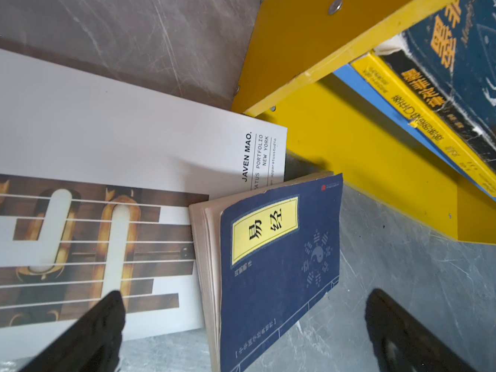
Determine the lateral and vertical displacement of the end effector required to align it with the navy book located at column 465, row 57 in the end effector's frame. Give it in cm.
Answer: right 14.9 centimeters, then up 7.1 centimeters
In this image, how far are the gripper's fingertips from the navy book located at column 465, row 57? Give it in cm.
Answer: 20.2 centimeters
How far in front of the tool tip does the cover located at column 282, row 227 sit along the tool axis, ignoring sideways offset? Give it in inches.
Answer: 4.8 inches
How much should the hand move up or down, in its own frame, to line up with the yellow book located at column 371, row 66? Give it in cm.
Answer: up 6.9 centimeters
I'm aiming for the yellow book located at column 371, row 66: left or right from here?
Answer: right
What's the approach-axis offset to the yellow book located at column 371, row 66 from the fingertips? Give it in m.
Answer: 0.091 meters
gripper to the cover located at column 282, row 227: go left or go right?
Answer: right
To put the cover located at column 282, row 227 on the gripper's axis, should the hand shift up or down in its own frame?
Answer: down
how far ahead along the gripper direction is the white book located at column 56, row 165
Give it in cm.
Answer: 8.5 centimeters
